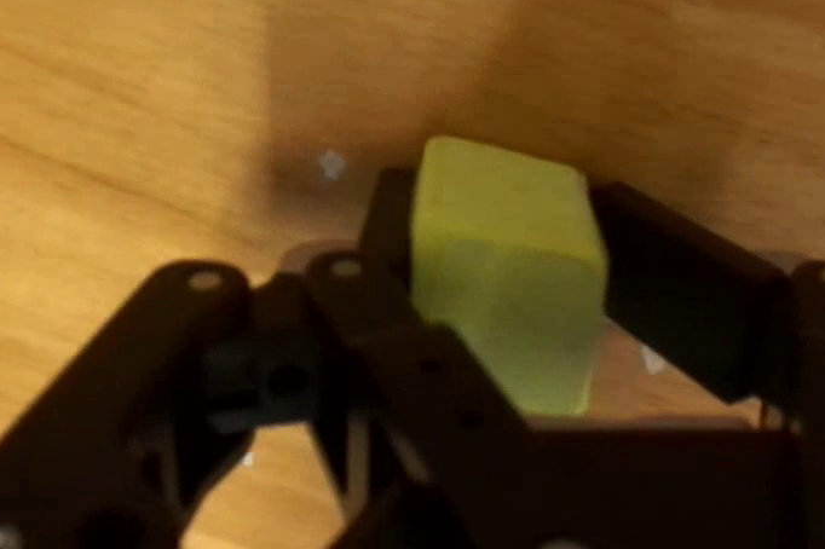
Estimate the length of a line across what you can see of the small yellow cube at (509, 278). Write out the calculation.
Physical span ≈ 3.0 cm
Opposite edges: (409, 257), (604, 299)
Apparent span = √((604 - 409)² + (299 - 257)²) = 199 px
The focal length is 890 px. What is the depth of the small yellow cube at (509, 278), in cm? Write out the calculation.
Distance = focal length × physical span / apparent span = 890 × 3.0 / 199 = 13.4 cm
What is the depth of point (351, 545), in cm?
8.1
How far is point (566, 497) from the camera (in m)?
0.076
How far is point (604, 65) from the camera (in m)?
0.156
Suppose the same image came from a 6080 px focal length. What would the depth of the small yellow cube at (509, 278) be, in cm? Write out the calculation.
Distance = focal length × physical span / apparent span = 6080 × 3.0 / 199 = 91.7 cm
